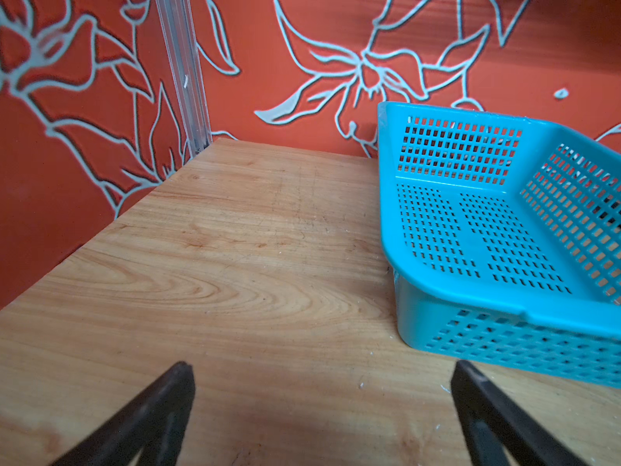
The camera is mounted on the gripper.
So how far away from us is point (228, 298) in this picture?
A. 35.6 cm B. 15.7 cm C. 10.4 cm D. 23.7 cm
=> D. 23.7 cm
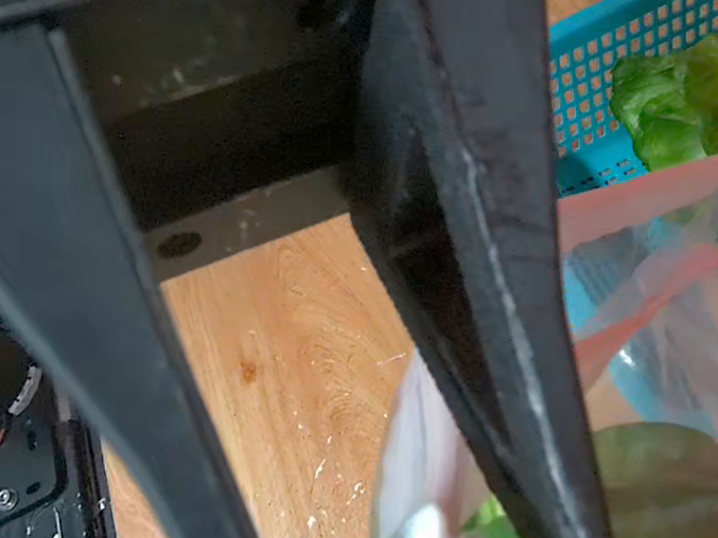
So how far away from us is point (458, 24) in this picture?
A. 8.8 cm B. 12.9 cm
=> A. 8.8 cm
